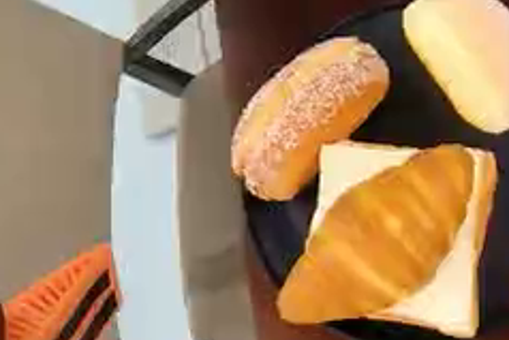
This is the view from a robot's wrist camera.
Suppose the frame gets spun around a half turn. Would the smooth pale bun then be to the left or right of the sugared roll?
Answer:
left
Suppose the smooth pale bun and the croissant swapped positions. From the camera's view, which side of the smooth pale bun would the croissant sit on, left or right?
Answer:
right
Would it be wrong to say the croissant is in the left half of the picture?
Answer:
yes
